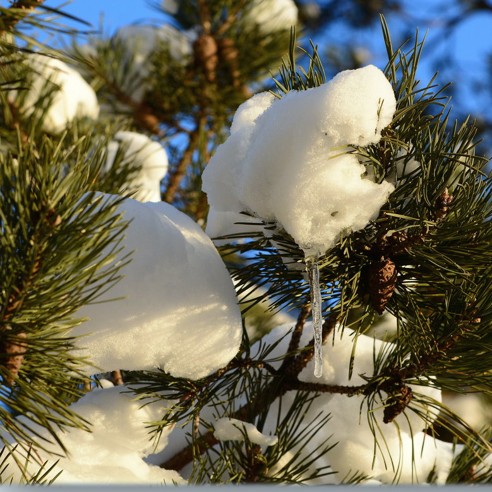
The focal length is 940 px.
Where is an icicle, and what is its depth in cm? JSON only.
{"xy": [316, 311], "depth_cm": 62.8}
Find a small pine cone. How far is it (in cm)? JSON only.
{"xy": [381, 282], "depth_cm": 64.5}
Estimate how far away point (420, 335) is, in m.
0.686
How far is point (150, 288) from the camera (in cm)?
64.4
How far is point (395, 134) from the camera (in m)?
0.638
